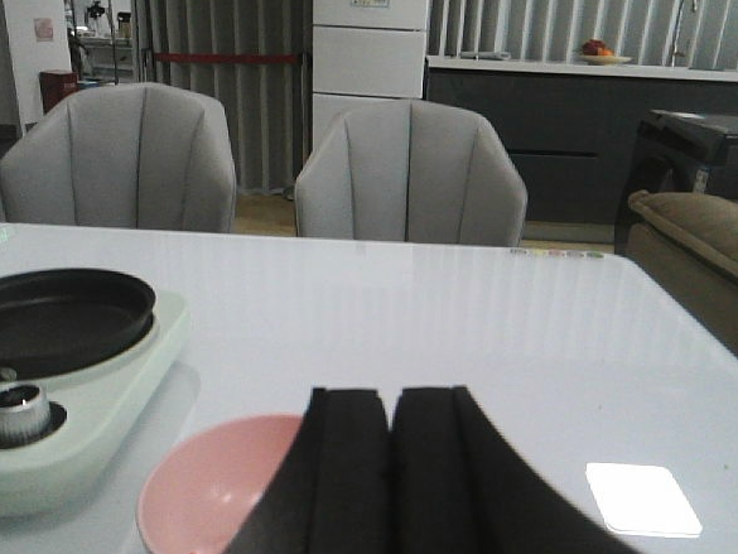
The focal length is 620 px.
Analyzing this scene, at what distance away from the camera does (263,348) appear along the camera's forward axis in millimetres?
612

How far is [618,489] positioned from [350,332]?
11.88 inches

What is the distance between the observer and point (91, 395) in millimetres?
416

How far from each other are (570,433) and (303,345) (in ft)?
0.86

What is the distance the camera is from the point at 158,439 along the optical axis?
0.47m

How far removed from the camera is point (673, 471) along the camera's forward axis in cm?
46.3

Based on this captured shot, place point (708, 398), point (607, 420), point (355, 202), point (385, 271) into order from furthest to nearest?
point (355, 202)
point (385, 271)
point (708, 398)
point (607, 420)

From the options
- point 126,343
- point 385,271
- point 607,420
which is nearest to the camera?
point 126,343

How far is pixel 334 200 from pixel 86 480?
0.97 m

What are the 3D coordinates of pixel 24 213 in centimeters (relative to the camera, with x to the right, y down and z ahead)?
(-70.9, -13.0, 130.0)

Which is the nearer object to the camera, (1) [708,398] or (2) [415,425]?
(2) [415,425]

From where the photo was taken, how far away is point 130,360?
459mm

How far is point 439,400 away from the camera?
108 mm

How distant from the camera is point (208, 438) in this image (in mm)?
384

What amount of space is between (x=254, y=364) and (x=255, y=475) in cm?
19.4

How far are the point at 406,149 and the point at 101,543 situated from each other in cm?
110.9

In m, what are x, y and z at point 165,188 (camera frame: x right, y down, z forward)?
(-0.445, -0.194, 1.369)

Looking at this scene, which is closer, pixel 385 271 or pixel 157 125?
pixel 385 271

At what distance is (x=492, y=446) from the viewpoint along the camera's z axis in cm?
9.2

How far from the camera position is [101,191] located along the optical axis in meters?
1.38

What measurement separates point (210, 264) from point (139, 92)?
0.74m

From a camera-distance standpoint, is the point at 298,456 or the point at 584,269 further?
the point at 584,269

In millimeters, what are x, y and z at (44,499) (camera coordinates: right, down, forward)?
(-185, 127, 364)
